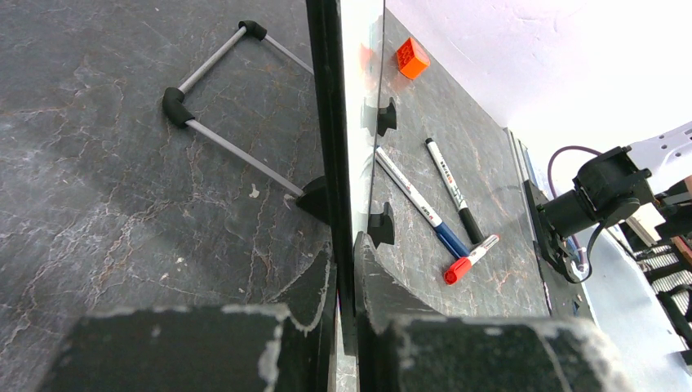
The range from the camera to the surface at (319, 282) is 10 cm.
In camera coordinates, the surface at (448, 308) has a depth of 29 cm.
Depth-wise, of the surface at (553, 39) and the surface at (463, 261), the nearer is the surface at (463, 261).
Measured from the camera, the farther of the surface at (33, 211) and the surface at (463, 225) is the surface at (463, 225).
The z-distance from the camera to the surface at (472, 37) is 71 cm.
